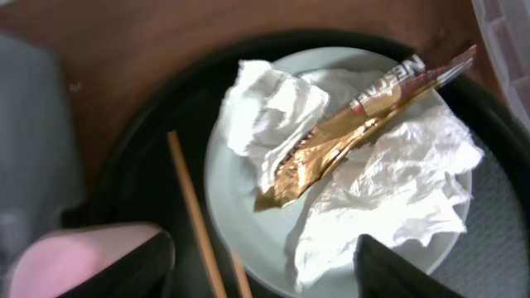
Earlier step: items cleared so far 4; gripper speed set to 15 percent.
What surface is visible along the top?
dark brown, wood-like surface
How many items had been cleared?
4 items
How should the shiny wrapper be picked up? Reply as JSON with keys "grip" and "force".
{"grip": "pinch across its narrow width", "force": "light"}
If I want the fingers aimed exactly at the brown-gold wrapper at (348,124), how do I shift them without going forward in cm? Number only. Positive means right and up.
+5.9, +0.9
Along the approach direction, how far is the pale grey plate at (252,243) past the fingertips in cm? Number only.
9.4
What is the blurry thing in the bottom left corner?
a pink rounded object
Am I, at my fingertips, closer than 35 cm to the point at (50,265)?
yes
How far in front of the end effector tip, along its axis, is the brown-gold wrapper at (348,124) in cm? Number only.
10.5
